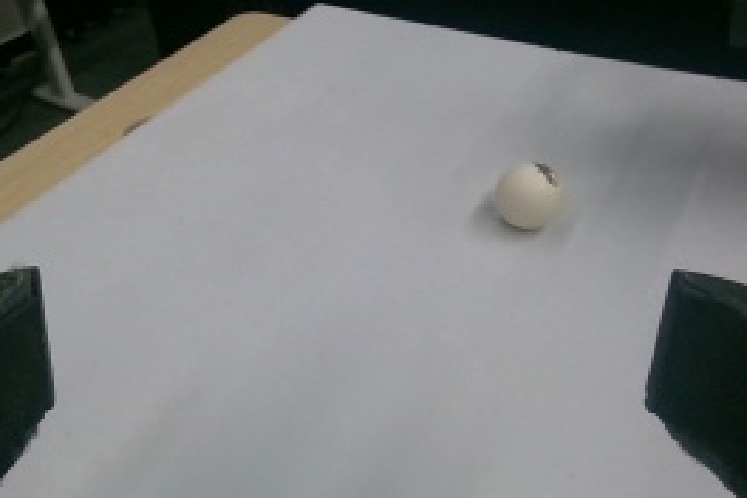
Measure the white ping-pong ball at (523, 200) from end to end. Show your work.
True size: about 3.8 cm
Endpoints: (505, 219), (553, 171)
Apparent size = sqrt((553 - 505)^2 + (219 - 171)^2) = 68 px
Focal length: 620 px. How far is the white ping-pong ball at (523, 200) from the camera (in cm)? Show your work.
Distance from the camera = focal length * true size / apparent size = 620 * 3.8 / 68 = 34.6 cm
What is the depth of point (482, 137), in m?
0.459
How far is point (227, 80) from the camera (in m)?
0.550
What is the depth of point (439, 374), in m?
0.309
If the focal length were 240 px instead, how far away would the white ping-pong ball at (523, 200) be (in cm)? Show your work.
Distance from the camera = focal length * true size / apparent size = 240 * 3.8 / 68 = 13.4 cm
